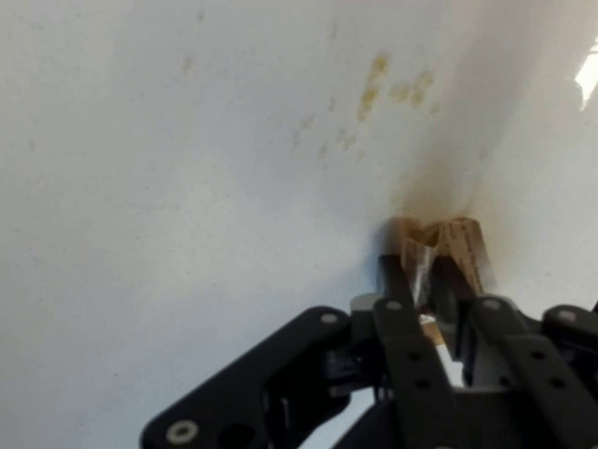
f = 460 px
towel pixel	Not in this picture.
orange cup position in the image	No orange cup visible.
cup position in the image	Not in view.
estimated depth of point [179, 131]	15.6 cm.
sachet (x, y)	[466, 249]
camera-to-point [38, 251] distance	16.9 cm.
